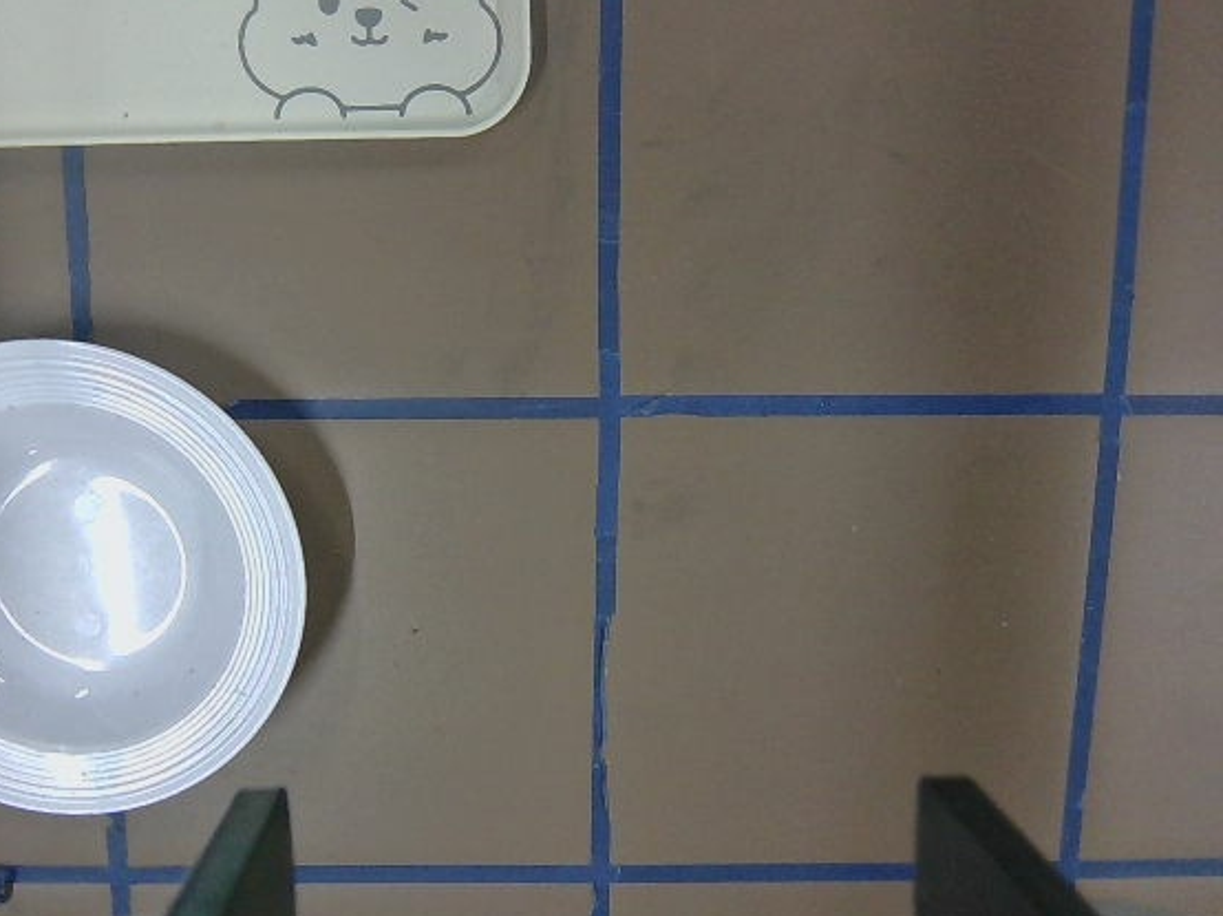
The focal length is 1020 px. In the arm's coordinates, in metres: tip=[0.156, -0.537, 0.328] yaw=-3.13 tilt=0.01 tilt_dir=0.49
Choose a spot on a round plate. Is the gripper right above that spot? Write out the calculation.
Round plate: at (62, 577)
Spot straight below the gripper: (555, 489)
Offset right in the image ≈ -0.237 m
Offset up in the image ≈ -0.038 m
Image right, in the arm's axes = (cos(yaw), sin(yaw)) = (cos(-3.13), sin(-3.13)) = (-1.000, -0.012)
Image up, in the arm's axes = (-sin(yaw), cos(yaw)) = (0.012, -1.000)
Move = offset right × image right + offset up × image up = -0.237 × (-1.000, -0.012) + (-0.038) × (0.012, -1.000) = (0.237, 0.041) m
New position = tip + move = (0.156, -0.537) + (0.237, 0.041) = (0.393, -0.496) m
Distance to move = √(0.237² + 0.041²) = 0.241 m
Lined up (within 0.02 m)? 0.241 ≥ 0.02, so no
